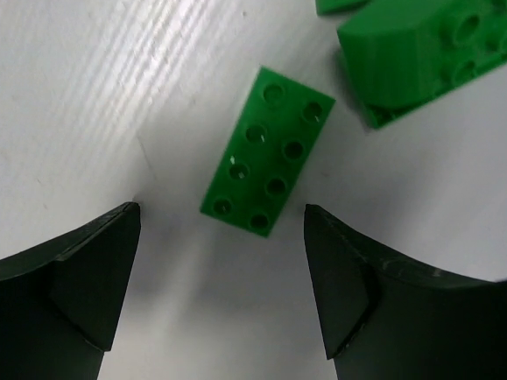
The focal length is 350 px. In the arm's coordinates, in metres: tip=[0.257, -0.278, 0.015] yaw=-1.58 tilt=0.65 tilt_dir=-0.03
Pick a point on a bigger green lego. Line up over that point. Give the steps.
Bigger green lego: pixel (437, 39)
Spot straight below the gripper: (220, 211)
Error right in the picture: about 0.061 m
Error up in the picture: about 0.066 m
Picture right, in the arm's axes = (cos(yaw), sin(yaw)) = (cos(-1.58), sin(-1.58)) = (-0.009, -1.000)
Picture up, in the arm's axes = (-sin(yaw), cos(yaw)) = (1.000, -0.009)
Move = error right * picture right + error up * picture up = 0.061 * (-0.009, -1.000) + 0.066 * (1.000, -0.009) = (0.065, -0.062) m
Target = tip + move = (0.257, -0.278) + (0.065, -0.062) = (0.322, -0.340) m
Length of the move = sqrt(0.065^2 + (-0.062)^2) = 0.090 m
Lined up before moving (within 0.02 m)? 0.090 >= 0.02, so no
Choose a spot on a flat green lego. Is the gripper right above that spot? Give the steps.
Flat green lego: pixel (267, 164)
Spot straight below the gripper: (220, 211)
Error right in the picture: about 0.019 m
Error up in the picture: about 0.023 m
Picture right, in the arm's axes = (cos(yaw), sin(yaw)) = (cos(-1.58), sin(-1.58)) = (-0.009, -1.000)
Picture up, in the arm's axes = (-sin(yaw), cos(yaw)) = (1.000, -0.009)
Move = error right * picture right + error up * picture up = 0.019 * (-0.009, -1.000) + 0.023 * (1.000, -0.009) = (0.023, -0.019) m
Target = tip + move = (0.257, -0.278) + (0.023, -0.019) = (0.280, -0.297) m
Length of the move = sqrt(0.023^2 + (-0.019)^2) = 0.030 m
Lined up (within 0.02 m)? 0.030 >= 0.02, so no
